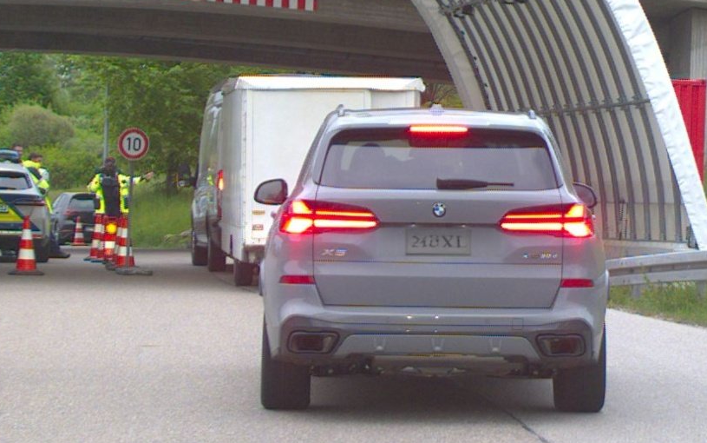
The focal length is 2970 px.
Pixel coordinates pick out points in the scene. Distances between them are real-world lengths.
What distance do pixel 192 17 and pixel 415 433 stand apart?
160 ft

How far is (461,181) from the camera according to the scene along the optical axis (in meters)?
16.1

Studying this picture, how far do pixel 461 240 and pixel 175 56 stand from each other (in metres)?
55.0

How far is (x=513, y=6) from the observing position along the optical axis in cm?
4308

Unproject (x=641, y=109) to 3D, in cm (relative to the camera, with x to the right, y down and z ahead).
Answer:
(378, -145, 3892)

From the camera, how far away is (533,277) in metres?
16.0

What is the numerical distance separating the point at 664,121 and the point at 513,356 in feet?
73.7

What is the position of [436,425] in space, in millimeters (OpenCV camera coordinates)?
(469, 1138, 16747)

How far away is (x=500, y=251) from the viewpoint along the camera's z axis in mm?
15960

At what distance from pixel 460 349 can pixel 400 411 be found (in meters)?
1.84

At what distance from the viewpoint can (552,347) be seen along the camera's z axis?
15.9 metres

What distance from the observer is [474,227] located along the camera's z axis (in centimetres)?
1596

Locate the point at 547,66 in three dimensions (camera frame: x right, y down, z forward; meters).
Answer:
(2.82, -2.24, 43.06)

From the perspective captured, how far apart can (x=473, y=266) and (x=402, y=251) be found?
0.39 meters

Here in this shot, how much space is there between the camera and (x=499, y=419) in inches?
671

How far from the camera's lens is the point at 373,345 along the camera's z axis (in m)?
15.9

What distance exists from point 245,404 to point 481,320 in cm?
248

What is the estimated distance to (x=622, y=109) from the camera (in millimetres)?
39393
